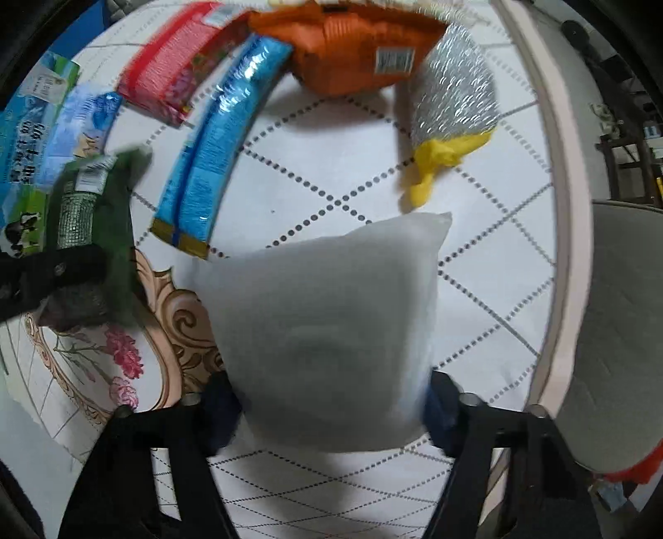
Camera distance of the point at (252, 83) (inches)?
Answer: 4.1 inches
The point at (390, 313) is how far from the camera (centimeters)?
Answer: 8.7 centimeters
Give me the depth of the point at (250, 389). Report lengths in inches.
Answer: 3.7 inches
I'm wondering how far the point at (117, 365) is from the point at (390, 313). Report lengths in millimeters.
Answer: 231 millimeters
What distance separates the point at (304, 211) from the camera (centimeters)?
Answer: 13.8 centimeters
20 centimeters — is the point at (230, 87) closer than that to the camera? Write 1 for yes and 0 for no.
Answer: 1
